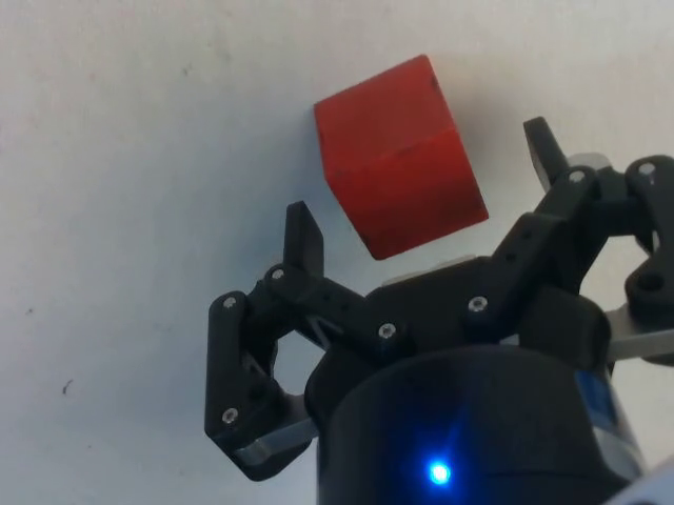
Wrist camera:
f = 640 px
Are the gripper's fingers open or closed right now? They are open.
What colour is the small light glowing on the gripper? The glowing light is blue.
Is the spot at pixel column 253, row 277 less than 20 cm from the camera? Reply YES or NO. NO.
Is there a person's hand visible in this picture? No, there isn't.
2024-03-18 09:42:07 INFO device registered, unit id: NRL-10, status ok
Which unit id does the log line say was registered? NRL-10
